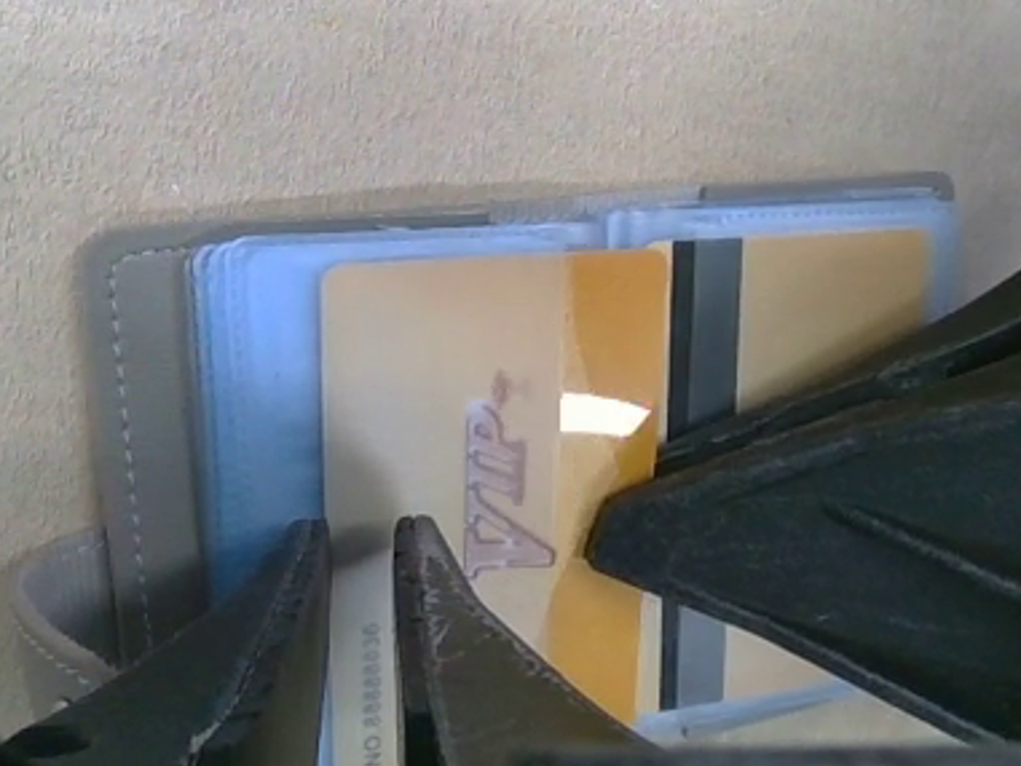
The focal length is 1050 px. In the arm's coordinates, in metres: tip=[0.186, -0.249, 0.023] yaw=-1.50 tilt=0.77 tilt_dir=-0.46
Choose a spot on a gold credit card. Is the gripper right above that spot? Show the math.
Gold credit card: at (491, 384)
Where the gripper would land: (350, 532)
Error right in the picture: about 0.022 m
Error up in the picture: about 0.021 m
Picture right, in the arm's axes = (cos(yaw), sin(yaw)) = (cos(-1.50), sin(-1.50)) = (0.071, -0.997)
Picture up, in the arm's axes = (-sin(yaw), cos(yaw)) = (0.997, 0.071)
Move = error right * picture right + error up * picture up = 0.022 * (0.071, -0.997) + 0.021 * (0.997, 0.071) = (0.022, -0.020) m
New position = tip + move = (0.186, -0.249) + (0.022, -0.020) = (0.208, -0.269) m
Length of the move = sqrt(0.022^2 + (-0.020)^2) = 0.030 m
Lined up (within 0.02 m)? 0.030 >= 0.02, so no
